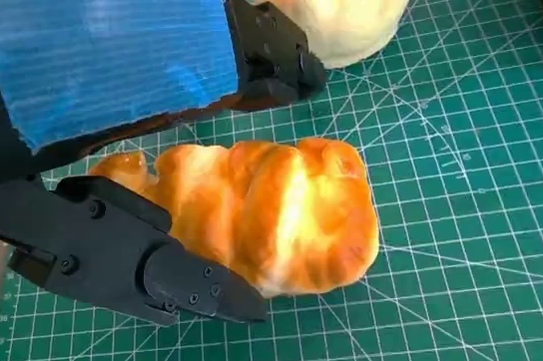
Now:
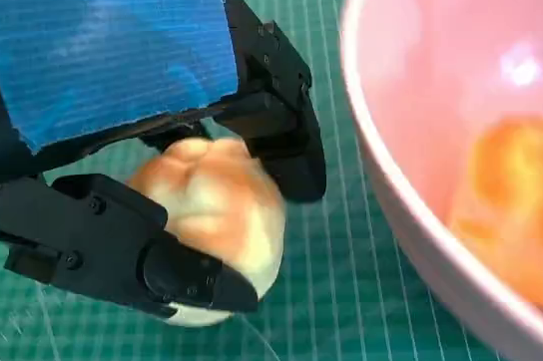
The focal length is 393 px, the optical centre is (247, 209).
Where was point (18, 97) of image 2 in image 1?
on the gripper
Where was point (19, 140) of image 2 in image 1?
on the gripper
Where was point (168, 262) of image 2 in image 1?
on the gripper
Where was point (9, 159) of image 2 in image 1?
on the gripper
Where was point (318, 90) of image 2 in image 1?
out of view
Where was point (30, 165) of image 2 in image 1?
on the gripper
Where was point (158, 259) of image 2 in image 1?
on the gripper
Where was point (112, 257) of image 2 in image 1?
on the gripper
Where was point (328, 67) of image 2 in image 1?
out of view
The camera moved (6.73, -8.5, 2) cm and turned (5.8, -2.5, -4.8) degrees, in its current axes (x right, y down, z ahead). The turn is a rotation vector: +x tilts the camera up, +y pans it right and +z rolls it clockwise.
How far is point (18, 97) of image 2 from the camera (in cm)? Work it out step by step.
Same point in image 1: it moves with the camera, so can't triangulate
Depth by eye ~ 5.2 cm
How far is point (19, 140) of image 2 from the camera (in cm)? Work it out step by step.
Same point in image 1: it moves with the camera, so can't triangulate
Depth by eye ~ 5.4 cm
